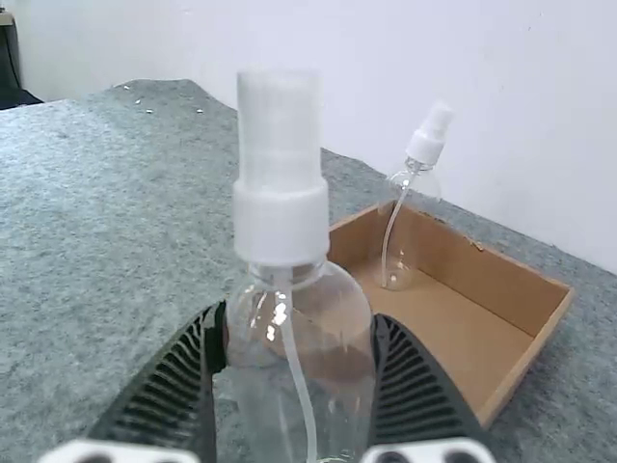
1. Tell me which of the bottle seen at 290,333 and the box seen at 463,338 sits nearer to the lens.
The bottle.
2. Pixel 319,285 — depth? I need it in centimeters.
About 10.9 centimeters.
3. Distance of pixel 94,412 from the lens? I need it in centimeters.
About 22.8 centimeters.
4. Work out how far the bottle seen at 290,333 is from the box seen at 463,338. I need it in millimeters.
About 227 millimeters.
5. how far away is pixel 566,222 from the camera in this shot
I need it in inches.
About 17.8 inches.
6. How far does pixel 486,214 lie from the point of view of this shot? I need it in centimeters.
About 50.4 centimeters.
